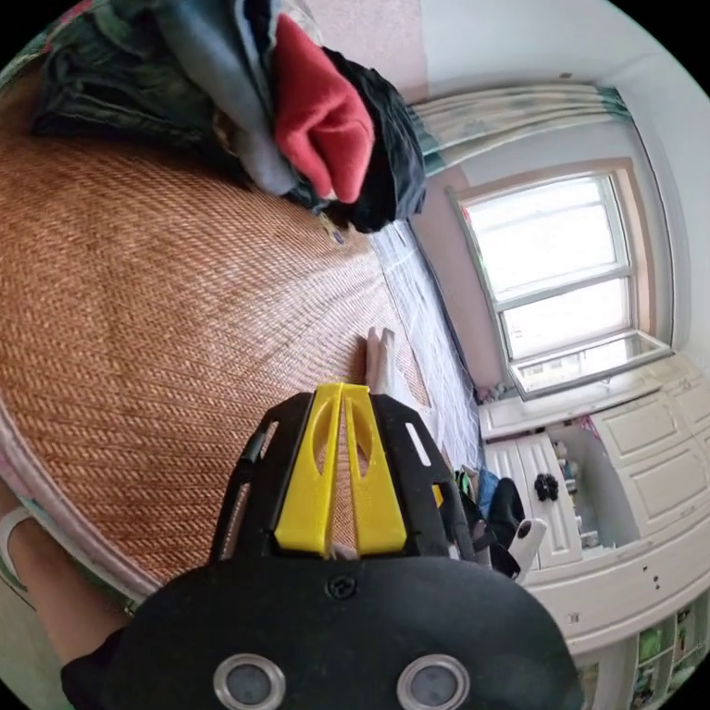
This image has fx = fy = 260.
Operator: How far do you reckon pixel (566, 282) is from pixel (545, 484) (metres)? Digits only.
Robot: 3.72
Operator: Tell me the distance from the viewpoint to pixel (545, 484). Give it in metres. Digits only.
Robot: 2.81
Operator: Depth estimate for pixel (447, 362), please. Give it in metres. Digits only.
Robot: 3.40
